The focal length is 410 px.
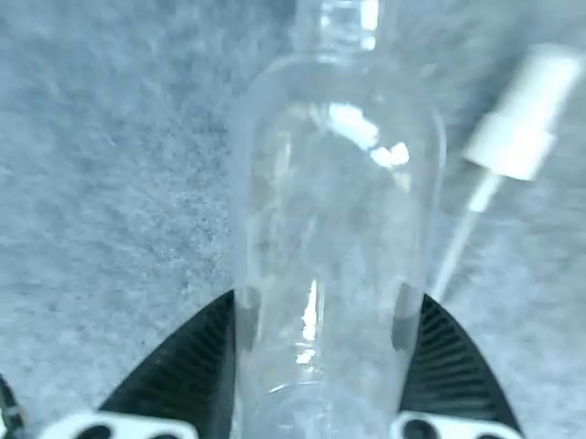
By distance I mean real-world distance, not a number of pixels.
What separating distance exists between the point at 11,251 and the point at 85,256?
1.29 inches

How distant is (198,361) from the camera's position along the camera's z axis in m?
0.099

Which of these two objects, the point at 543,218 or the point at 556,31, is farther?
the point at 543,218

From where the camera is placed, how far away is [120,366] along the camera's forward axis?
0.203 m

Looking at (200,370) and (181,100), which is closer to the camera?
(200,370)

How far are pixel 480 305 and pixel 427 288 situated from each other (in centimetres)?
2.6

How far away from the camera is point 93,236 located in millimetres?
178

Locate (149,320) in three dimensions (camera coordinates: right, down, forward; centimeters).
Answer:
(-7.2, 4.7, 19.4)

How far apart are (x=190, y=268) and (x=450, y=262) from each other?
0.371ft

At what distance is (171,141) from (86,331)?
0.104 m

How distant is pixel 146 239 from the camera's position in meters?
0.178

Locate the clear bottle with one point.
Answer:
[339, 211]

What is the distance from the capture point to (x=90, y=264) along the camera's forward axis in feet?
0.601

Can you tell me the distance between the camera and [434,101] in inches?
5.98

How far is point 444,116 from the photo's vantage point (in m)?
0.154

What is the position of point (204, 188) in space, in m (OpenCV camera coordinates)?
(-0.041, -0.013, 0.168)

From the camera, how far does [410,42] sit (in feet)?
0.473
